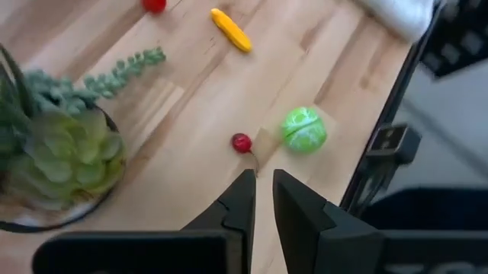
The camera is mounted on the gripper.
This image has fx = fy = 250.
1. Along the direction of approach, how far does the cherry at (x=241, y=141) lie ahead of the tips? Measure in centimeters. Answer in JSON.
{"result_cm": 15.2}
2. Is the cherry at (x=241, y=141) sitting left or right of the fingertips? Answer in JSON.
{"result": "left"}
